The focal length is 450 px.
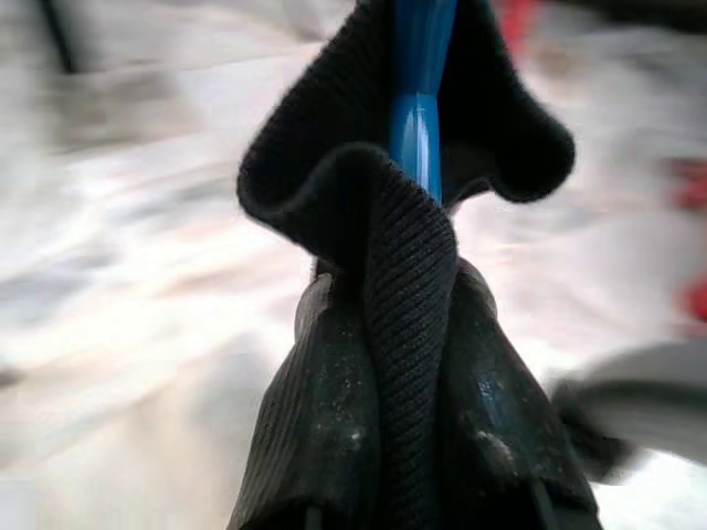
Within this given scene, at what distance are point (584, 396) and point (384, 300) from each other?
1.088ft

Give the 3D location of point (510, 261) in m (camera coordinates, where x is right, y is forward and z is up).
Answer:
(0.313, 0.929, 0.014)

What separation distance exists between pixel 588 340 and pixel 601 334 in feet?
0.11

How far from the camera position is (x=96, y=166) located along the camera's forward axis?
0.97 metres

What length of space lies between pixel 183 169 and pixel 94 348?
417mm

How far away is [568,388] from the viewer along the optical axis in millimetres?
358

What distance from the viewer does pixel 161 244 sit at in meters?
0.89

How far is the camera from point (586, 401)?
331mm

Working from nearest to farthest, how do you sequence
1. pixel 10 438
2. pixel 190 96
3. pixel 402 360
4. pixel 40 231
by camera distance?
pixel 402 360 < pixel 10 438 < pixel 40 231 < pixel 190 96

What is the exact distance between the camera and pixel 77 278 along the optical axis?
0.85 metres

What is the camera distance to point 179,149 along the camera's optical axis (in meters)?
1.01

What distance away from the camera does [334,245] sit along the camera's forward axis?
72mm

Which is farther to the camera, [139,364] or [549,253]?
[549,253]

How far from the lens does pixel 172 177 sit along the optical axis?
96.9 centimetres

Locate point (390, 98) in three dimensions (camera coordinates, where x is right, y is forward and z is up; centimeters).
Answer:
(0.5, 7.9, 3.0)

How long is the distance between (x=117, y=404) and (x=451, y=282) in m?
0.85

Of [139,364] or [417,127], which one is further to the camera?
[139,364]

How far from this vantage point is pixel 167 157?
39.16 inches

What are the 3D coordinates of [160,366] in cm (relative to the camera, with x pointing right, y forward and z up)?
(-35.7, 78.9, -17.5)

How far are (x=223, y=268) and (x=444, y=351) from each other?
86.1cm

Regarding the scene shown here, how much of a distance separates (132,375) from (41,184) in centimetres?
48.8

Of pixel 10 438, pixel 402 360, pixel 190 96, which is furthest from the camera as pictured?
pixel 190 96

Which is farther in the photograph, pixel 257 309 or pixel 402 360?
pixel 257 309
